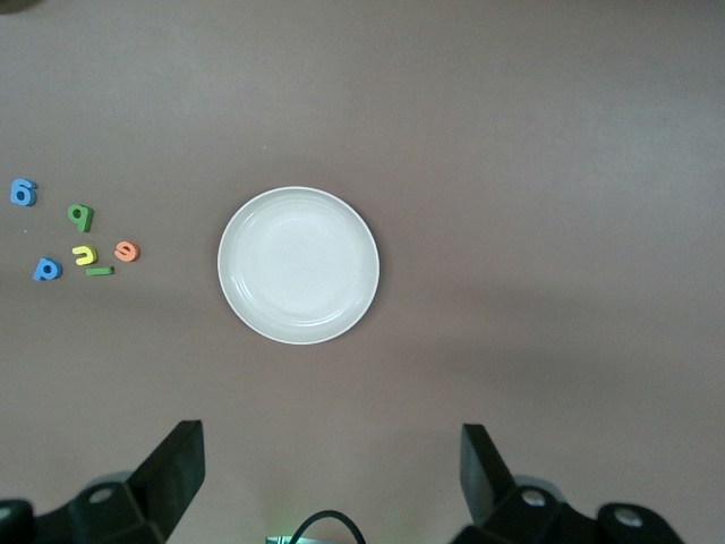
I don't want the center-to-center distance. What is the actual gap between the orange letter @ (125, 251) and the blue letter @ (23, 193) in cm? 10.9
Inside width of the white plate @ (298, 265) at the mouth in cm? 18.8
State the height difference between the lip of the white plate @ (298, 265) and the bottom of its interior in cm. 1.7
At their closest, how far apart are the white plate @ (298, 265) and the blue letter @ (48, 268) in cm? 21.1
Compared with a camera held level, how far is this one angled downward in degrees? 77
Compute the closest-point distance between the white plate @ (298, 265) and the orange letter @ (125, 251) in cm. 10.8
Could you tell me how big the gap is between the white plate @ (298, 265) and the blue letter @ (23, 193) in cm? 23.8
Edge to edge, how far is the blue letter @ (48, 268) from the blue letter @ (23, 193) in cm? 6.6
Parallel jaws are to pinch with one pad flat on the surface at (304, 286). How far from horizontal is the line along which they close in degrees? 89
